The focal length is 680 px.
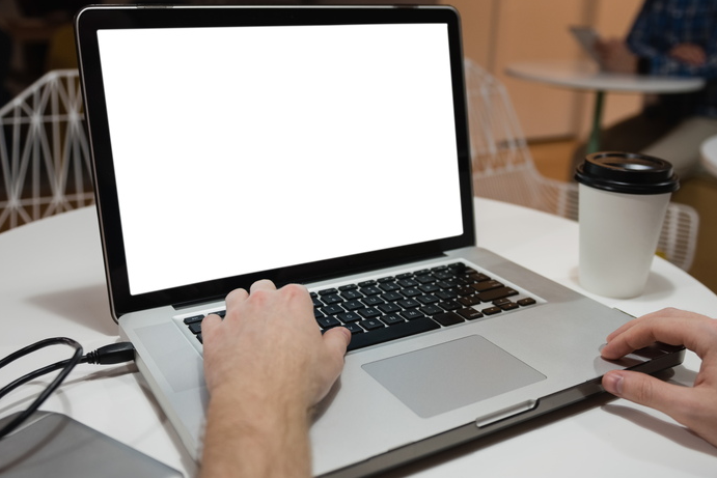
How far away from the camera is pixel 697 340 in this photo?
570mm

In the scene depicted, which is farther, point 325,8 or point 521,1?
point 521,1

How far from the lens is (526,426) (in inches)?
21.7

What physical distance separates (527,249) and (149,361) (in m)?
0.56

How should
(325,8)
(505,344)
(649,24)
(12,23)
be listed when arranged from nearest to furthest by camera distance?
(505,344)
(325,8)
(649,24)
(12,23)

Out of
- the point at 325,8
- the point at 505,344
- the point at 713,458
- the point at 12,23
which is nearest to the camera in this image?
the point at 713,458

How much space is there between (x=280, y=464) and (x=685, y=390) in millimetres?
326

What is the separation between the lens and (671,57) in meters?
2.69

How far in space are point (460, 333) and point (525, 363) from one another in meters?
0.07

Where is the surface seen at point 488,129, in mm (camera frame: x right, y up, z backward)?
(382, 324, -2012)

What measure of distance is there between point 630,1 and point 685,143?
8.38 ft

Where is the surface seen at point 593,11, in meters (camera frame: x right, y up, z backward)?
(1.60, 1.55, -4.66)

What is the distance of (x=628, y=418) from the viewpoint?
56cm

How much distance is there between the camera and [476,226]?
1038mm

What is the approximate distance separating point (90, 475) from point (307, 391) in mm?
153

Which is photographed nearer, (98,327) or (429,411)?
(429,411)

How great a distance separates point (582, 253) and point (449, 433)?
0.39 m

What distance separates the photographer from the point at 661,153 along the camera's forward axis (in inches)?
97.3

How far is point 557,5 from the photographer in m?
4.55

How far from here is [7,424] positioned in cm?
48

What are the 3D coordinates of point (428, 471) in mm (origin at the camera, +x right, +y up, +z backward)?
(50, -167, -493)

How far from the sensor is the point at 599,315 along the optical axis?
0.68 metres
